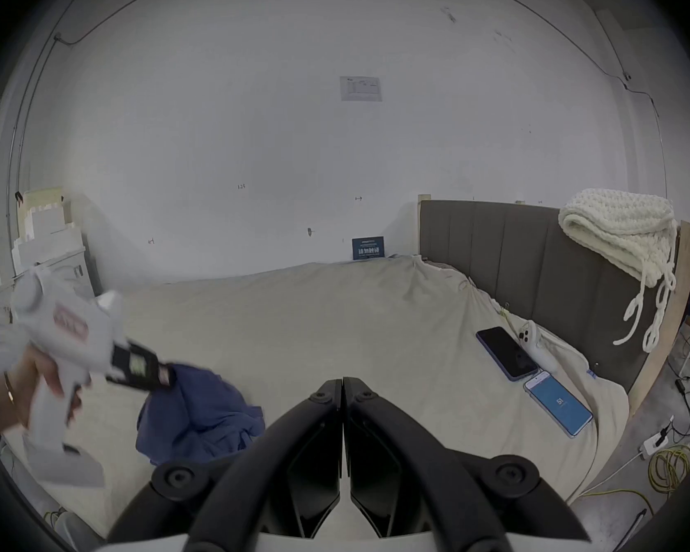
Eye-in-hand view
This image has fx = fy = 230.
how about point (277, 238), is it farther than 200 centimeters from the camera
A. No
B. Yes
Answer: A.
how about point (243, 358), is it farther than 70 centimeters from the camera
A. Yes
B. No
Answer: B.
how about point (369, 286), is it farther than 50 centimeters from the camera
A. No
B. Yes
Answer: B.
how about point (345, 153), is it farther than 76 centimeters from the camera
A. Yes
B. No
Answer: A.
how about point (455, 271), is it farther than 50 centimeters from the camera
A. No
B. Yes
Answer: B.
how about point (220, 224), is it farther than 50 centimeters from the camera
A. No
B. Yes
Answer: B.
